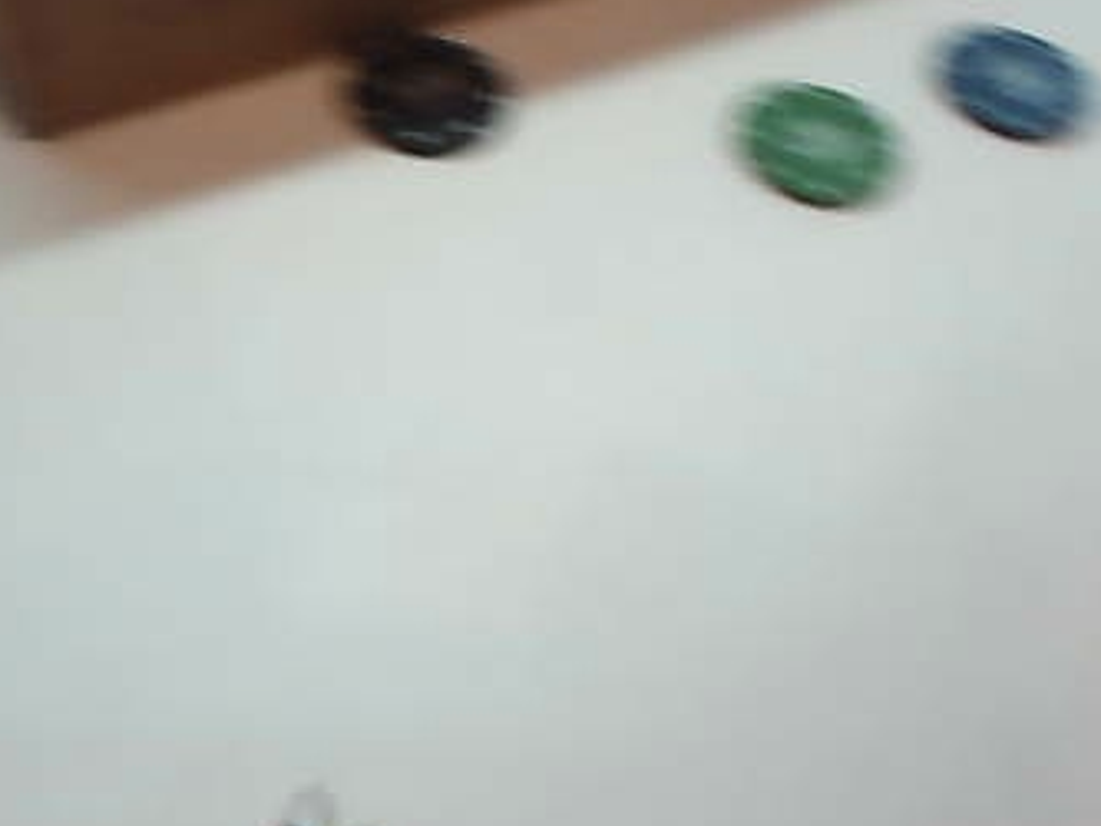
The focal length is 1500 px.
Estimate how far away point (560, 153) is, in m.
0.341
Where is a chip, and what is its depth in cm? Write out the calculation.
Position in the image: (818, 143)
Edges: (744, 106), (886, 177)
Apparent span = √((886 - 744)² + (177 - 106)²) = 159 px
True span ≈ 3.7 cm
Depth = focal length × true span / apparent span = 1500 × 3.7 / 159 = 34.9 cm
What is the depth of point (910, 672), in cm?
26.6
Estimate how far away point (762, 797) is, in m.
0.249
